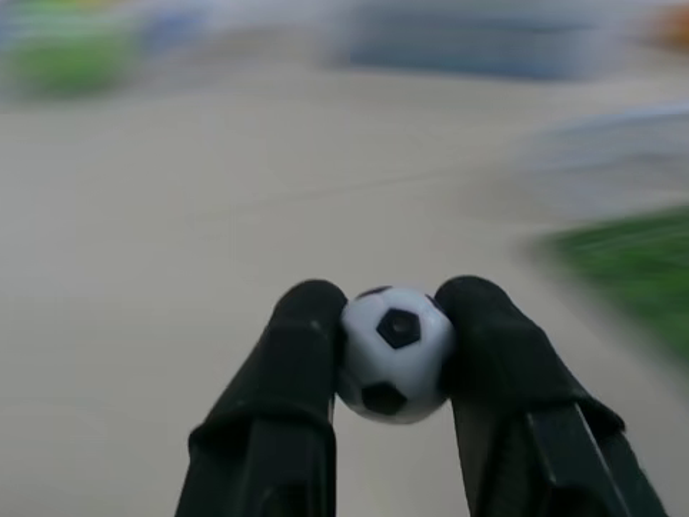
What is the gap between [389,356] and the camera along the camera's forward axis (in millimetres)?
79

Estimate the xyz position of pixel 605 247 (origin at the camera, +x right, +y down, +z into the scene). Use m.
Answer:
(0.121, -0.005, 0.259)

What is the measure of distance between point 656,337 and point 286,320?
180 mm

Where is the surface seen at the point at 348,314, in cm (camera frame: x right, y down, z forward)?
(0.1, 0.9, 8.5)

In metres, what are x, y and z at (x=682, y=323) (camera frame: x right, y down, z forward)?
(0.130, 0.025, 0.213)

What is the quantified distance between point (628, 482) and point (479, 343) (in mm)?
23

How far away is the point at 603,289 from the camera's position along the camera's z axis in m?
0.232

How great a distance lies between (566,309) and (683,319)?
4.4 centimetres

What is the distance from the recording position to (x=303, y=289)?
0.295 feet

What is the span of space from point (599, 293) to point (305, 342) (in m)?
0.192

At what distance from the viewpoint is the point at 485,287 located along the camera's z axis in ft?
0.288

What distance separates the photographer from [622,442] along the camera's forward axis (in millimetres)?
63

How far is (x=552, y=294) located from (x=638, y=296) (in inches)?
1.38

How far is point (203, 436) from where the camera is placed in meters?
0.063

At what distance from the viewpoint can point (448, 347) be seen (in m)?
0.082

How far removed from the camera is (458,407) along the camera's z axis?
8.1 centimetres

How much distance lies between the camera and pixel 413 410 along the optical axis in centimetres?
8.1
